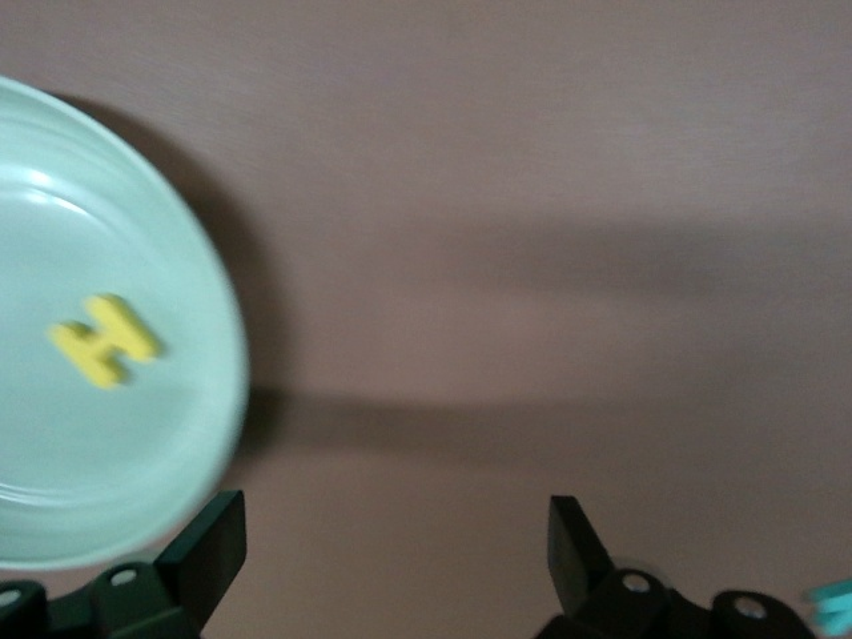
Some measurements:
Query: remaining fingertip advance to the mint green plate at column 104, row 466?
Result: about 6.7 centimeters
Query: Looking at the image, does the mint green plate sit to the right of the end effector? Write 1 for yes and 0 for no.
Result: 0
